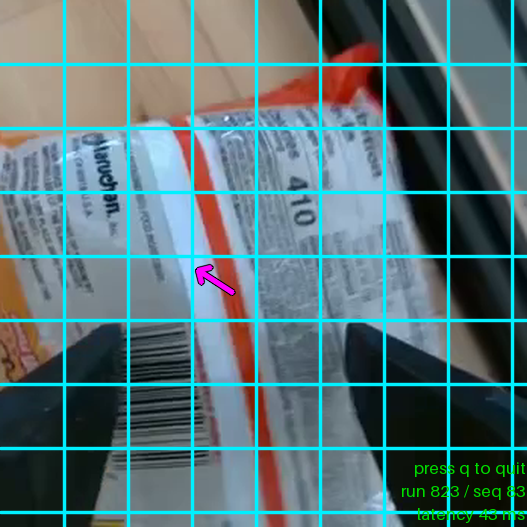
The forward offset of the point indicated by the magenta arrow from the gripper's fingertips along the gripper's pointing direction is 1 centimeter.
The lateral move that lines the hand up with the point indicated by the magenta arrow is 1 centimeter to the left.
